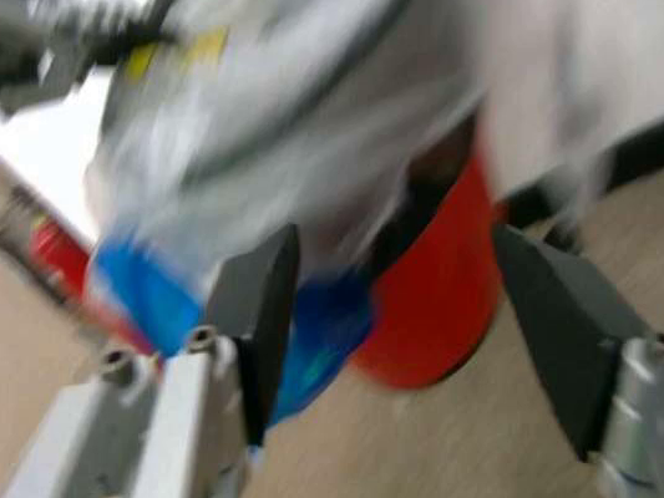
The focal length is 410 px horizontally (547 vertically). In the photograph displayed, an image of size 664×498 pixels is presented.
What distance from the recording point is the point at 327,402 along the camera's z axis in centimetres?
64.7

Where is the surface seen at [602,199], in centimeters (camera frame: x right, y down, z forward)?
(33.3, -4.5, 47.5)

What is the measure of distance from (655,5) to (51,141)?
983 millimetres

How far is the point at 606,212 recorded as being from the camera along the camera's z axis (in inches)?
18.22

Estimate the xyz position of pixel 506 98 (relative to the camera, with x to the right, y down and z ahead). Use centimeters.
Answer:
(21.4, -13.8, 48.0)

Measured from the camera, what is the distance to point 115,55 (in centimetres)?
26.7

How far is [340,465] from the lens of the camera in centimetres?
56.0

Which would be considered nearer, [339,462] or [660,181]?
[660,181]

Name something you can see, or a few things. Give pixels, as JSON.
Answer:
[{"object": "blurred garbage bag", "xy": [308, 107]}]

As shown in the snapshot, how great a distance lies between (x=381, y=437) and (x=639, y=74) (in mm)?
444

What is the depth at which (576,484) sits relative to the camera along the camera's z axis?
0.34 meters

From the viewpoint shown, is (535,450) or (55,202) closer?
(535,450)

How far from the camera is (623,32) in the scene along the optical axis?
0.41m

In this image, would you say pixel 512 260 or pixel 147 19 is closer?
pixel 512 260

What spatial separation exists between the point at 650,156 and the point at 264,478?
63.2 cm

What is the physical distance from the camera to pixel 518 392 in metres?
0.42

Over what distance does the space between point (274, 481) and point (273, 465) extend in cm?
2.7

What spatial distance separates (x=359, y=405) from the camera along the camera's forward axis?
59.7 cm
